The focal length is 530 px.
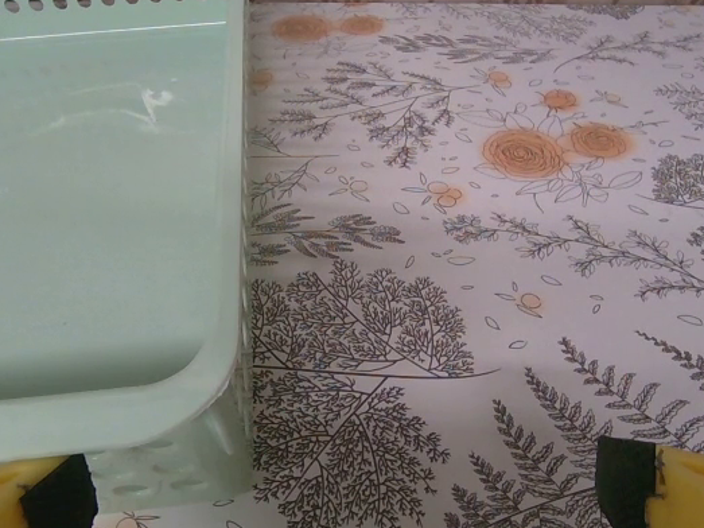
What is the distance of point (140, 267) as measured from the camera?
213mm

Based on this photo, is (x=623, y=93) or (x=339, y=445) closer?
(x=339, y=445)

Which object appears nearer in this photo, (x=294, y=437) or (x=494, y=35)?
(x=294, y=437)

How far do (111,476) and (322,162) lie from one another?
171 millimetres

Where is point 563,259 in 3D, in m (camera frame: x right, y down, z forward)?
(0.086, -0.002, 0.214)

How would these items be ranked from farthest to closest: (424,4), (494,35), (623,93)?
1. (424,4)
2. (494,35)
3. (623,93)

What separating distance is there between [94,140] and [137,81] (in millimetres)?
57

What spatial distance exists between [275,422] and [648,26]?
353 mm

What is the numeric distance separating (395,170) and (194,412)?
0.18 meters

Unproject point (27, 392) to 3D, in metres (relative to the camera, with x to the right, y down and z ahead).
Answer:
(-0.112, 0.044, 0.177)

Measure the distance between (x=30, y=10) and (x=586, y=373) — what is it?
0.37 meters

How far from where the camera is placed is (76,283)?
0.682 ft

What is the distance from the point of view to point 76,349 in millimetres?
188

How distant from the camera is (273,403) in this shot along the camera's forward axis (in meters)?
0.18

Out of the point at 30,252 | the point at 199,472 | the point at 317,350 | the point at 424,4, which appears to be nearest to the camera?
the point at 199,472

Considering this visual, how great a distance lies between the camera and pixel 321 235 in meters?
0.23

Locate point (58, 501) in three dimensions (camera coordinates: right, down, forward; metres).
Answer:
(-0.047, 0.038, 0.082)

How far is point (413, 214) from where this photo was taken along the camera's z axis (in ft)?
0.76

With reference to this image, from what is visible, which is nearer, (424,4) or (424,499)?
(424,499)

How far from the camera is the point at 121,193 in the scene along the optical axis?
242mm

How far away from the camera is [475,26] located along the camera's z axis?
0.35 meters

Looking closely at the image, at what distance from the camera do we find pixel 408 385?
17.9 cm

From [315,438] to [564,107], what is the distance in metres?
0.23
